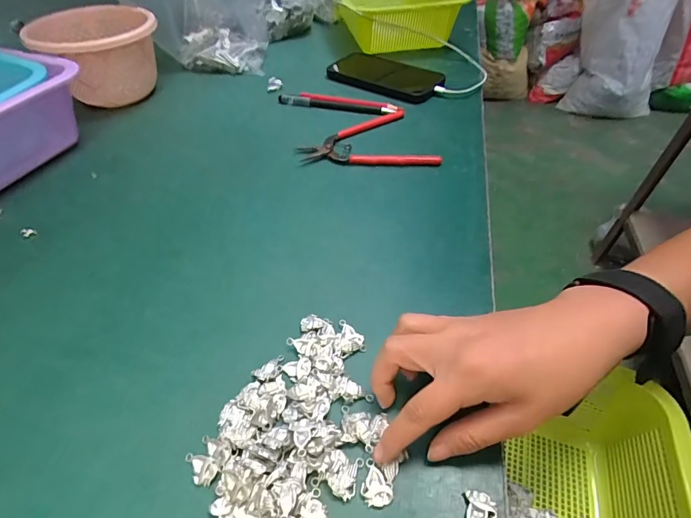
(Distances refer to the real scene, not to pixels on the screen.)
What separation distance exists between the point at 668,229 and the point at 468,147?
102.4 cm

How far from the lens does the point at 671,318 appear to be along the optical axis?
211 millimetres

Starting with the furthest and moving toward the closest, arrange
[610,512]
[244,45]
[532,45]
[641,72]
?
[532,45]
[641,72]
[244,45]
[610,512]

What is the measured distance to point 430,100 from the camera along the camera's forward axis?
52.6cm

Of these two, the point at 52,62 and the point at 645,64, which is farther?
the point at 645,64

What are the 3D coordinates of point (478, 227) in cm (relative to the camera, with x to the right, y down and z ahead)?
(12.0, -2.8, 35.6)

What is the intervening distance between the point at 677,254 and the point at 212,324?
31.5 centimetres

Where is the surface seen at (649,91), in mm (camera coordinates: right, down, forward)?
(1588, -873, 2074)

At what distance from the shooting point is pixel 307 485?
21.3cm

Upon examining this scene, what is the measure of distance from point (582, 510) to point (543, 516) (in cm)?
3.1

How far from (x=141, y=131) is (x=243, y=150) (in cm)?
14.8

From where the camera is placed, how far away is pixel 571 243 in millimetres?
1528

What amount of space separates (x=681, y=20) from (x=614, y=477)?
7.564ft

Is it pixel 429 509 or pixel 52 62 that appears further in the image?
pixel 52 62

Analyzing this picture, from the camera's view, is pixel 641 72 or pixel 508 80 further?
pixel 508 80

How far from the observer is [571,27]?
2.109 meters

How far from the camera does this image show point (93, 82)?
1.623 feet

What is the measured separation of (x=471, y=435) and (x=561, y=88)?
262.3 cm

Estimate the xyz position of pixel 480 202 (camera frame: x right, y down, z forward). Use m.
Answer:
(0.131, -0.055, 0.386)

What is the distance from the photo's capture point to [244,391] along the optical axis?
248mm

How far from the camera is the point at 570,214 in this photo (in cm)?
155.7

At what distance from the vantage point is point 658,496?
0.906 ft

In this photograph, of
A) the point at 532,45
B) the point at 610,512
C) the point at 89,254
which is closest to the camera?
the point at 610,512
